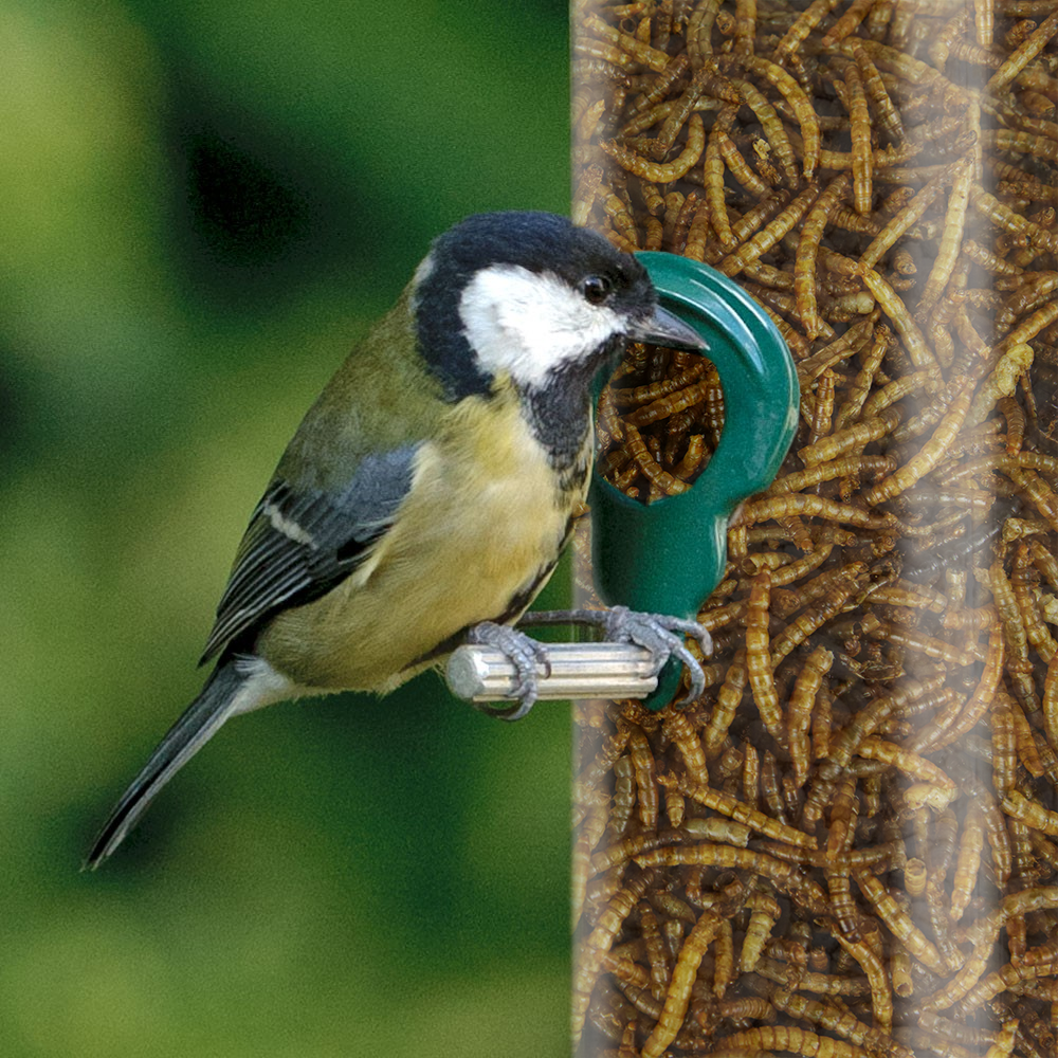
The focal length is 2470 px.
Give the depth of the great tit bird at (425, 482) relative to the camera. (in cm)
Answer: around 39.3cm
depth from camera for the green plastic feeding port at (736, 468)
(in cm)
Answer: around 37.4cm
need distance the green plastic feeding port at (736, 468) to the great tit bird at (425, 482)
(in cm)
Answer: around 5.2cm
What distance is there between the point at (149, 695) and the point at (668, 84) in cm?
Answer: around 17.6cm
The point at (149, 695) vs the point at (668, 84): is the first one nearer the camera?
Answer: no
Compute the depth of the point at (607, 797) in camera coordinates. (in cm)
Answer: around 39.4cm
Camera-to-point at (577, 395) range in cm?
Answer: around 38.9cm
